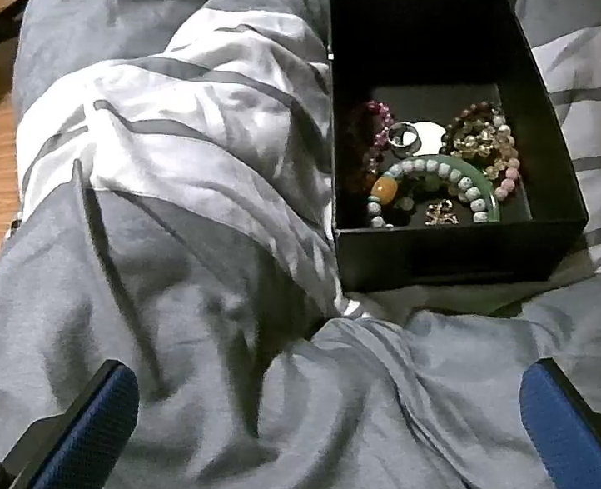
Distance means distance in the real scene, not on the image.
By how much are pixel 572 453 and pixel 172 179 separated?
0.161 m

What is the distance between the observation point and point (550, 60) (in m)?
0.300

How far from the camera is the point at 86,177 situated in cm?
18.0

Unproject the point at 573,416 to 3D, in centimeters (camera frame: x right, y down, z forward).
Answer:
(5.0, 3.3, 8.2)

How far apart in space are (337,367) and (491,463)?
7.2 cm

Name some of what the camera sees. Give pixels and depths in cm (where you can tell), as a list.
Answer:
- ring (404, 137)
- rumpled duvet (253, 427): 16.7 cm
- black open box (424, 10): 29.5 cm
- green bangle (474, 175)

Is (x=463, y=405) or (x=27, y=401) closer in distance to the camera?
(x=27, y=401)

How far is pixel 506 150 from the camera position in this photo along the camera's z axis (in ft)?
0.953

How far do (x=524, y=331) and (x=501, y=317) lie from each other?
1.5 centimetres

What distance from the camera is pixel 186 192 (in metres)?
0.190

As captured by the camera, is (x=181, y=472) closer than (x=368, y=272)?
Yes

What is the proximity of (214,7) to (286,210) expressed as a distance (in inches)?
6.33

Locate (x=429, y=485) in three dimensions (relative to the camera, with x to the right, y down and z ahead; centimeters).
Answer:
(4.4, 8.5, 16.3)

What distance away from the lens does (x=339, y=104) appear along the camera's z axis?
268mm

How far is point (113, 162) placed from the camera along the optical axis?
181mm

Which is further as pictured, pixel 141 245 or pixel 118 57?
pixel 118 57

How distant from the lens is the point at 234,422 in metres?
0.161

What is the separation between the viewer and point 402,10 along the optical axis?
0.970 feet
